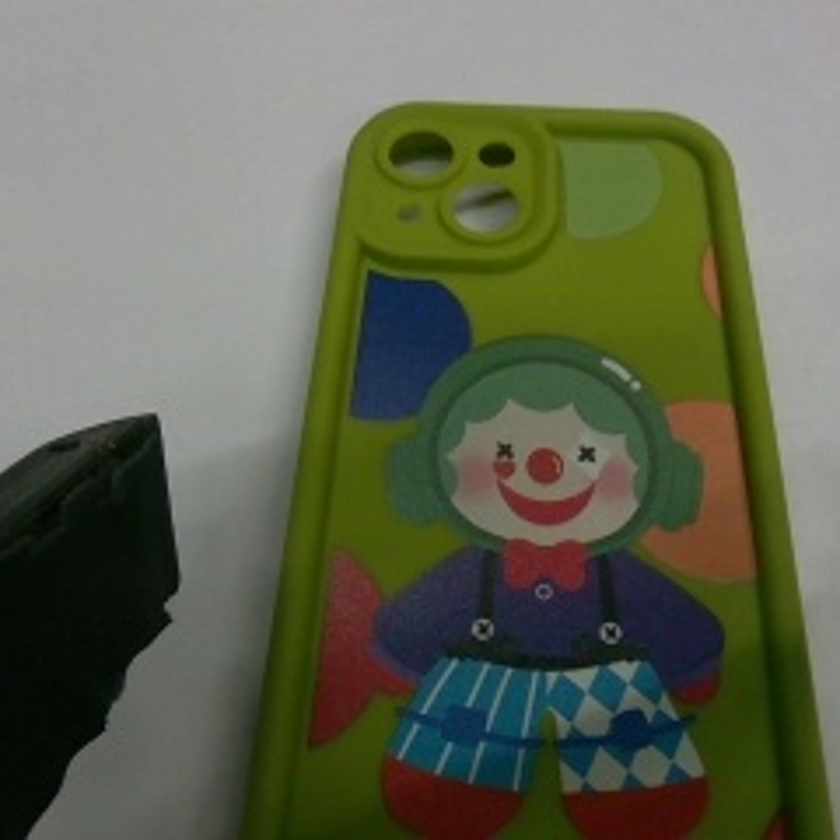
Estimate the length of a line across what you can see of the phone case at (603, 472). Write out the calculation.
Real size ≈ 7.4 cm
Endpoints: (298, 470), (778, 474)
Size in pixels = sqrt((778 - 298)^2 + (474 - 470)^2) = 480 px
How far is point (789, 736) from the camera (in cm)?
10.2
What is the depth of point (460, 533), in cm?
11.5
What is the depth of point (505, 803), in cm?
9.9
